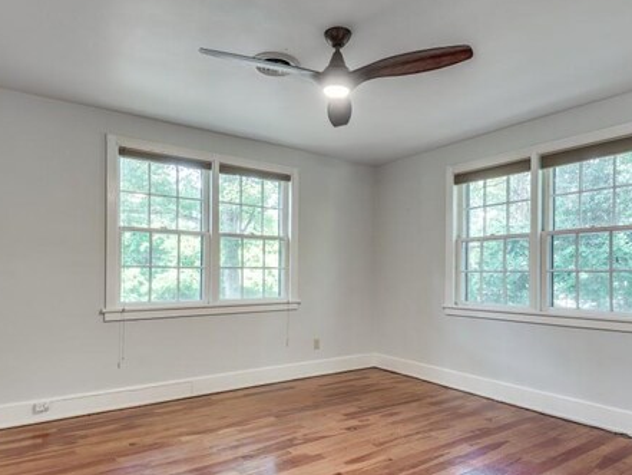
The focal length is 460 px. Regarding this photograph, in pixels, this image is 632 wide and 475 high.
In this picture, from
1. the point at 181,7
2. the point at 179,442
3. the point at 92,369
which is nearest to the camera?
the point at 181,7

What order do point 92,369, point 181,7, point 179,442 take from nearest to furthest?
point 181,7
point 179,442
point 92,369

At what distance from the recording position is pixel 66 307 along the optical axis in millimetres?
3680

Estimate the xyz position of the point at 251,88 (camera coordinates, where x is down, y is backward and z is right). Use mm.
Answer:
(-1080, -3423, -468)

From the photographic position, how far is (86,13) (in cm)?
251

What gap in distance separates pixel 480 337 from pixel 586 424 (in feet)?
3.79

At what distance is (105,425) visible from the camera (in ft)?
11.3

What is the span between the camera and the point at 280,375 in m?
4.80

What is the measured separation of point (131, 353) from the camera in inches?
155

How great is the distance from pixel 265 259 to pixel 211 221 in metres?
0.73

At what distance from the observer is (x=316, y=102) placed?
3691mm

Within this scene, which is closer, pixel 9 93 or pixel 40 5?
pixel 40 5

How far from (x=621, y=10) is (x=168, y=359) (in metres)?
4.07

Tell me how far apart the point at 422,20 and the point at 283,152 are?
2643 millimetres

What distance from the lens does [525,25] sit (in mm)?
2561

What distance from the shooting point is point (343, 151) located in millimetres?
5162

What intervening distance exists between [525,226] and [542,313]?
0.80 meters

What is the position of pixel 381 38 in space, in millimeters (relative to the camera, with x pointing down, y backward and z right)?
(-1135, -2689, 380)

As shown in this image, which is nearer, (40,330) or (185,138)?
(40,330)

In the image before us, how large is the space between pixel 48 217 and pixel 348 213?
3.13 metres

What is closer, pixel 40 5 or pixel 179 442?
pixel 40 5

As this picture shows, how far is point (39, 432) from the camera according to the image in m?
3.26

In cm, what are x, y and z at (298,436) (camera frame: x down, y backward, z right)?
(142, -320, -12)
